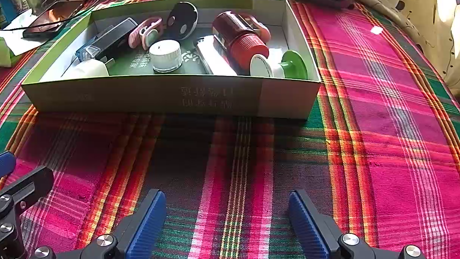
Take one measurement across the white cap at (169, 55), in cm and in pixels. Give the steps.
True span ~ 2.6 cm
Edges: (150, 59), (181, 53)
Apparent span = sqrt((181 - 150)**2 + (59 - 53)**2) = 32 px
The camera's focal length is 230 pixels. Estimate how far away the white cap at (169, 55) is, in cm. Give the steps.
Depth = focal length * true span / apparent span = 230 * 2.6 / 32 = 18.7 cm
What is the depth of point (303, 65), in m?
0.147
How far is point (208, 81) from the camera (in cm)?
13.5
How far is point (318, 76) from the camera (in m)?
0.132
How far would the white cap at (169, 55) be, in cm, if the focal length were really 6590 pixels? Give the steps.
Depth = focal length * true span / apparent span = 6590 * 2.6 / 32 = 535.4 cm
